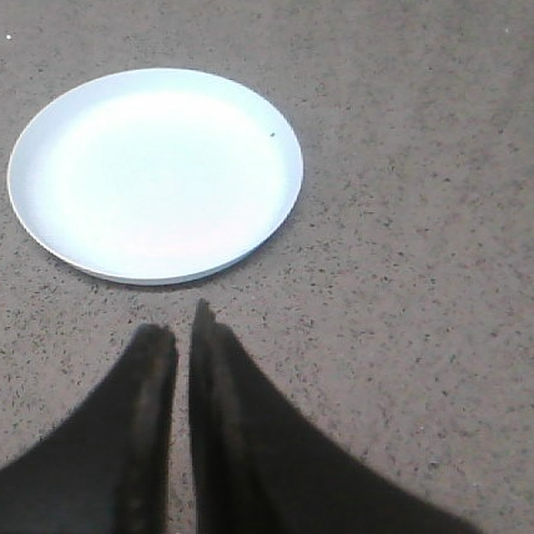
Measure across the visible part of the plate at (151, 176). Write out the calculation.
Physical span ≈ 18.2 cm
Edge pixels: (8, 176), (301, 176)
Span in pixels = 301 − 8 = 293 px
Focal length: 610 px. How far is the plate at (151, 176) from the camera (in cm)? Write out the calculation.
Distance from the camera = focal length × physical span / span in pixels = 610 × 18.2 / 293 = 37.9 cm
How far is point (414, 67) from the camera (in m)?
0.470
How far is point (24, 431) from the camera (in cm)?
29.8
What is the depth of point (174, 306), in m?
0.342
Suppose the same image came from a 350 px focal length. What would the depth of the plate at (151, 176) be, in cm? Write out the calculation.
Distance from the camera = focal length × physical span / span in pixels = 350 × 18.2 / 293 = 21.7 cm
